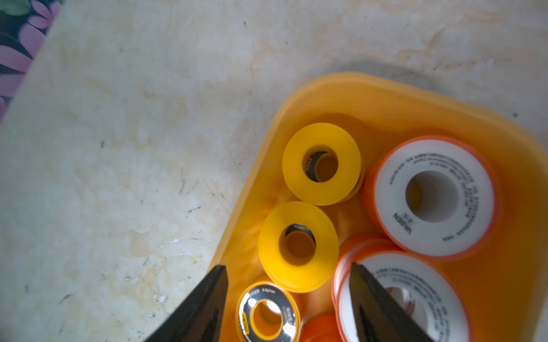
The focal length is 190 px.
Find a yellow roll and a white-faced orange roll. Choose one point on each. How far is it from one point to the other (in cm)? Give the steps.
Yellow roll: pixel (297, 229), depth: about 14.2 cm
White-faced orange roll: pixel (431, 197), depth: about 14.6 cm
Difference in the image plane: about 10.4 cm
Depth difference = 14.6 - 14.2 = 0.4 cm
Total distance = sqrt(difference in the image plane^2 + depth difference^2) = sqrt(10.4^2 + 0.4^2) = 10.4 cm
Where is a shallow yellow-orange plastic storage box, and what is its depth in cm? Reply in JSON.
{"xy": [385, 112], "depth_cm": 13.7}
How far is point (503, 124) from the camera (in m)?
0.105
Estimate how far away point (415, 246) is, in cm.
11.9
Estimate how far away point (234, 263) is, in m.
0.147
